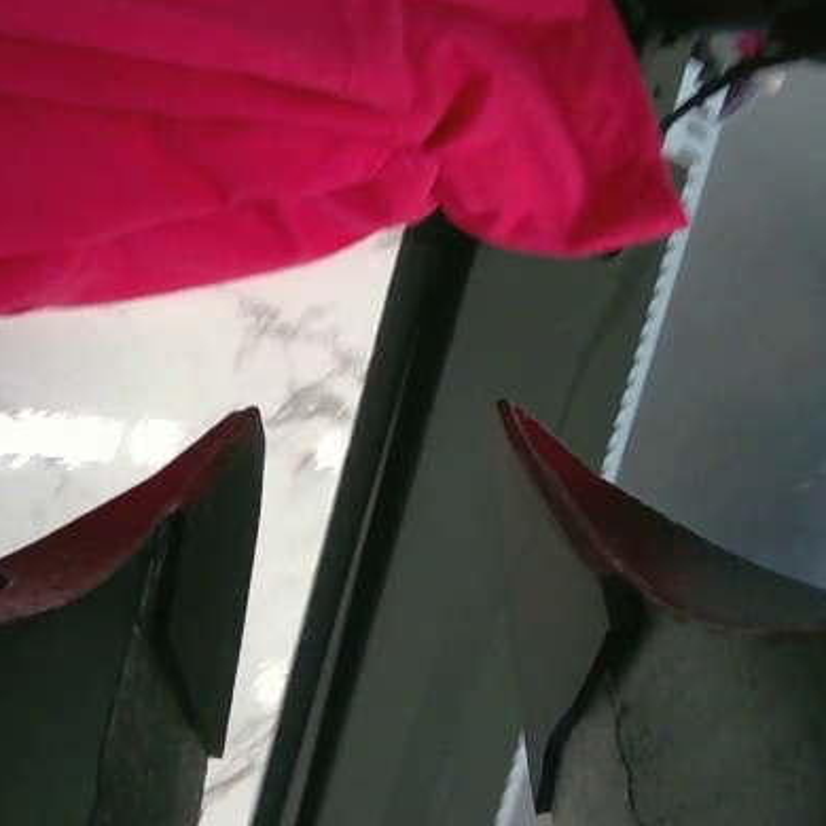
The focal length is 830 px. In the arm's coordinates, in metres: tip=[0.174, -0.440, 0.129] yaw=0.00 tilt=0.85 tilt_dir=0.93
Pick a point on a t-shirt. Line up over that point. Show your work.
T-shirt: at (115, 64)
Going straight down, the gripper lands at: (150, 308)
Offset right in the image ≈ -0.013 m
Offset up in the image ≈ 0.067 m
Image right, in the arm's axes = (cos(yaw), sin(yaw)) = (cos(0.00), sin(0.00)) = (1.000, 0.000)
Image up, in the arm's axes = (-sin(yaw), cos(yaw)) = (0.000, 1.000)
Move = offset right × image right + offset up × image up = -0.013 × (1.000, 0.000) + 0.067 × (0.000, 1.000) = (-0.013, 0.067) m
Goal = tip + move = (0.174, -0.440) + (-0.013, 0.067) = (0.161, -0.373) m
Length of the move = √((-0.013)² + 0.067²) = 0.068 m
Lined up already (within 0.02 m)? 0.068 ≥ 0.02, so no
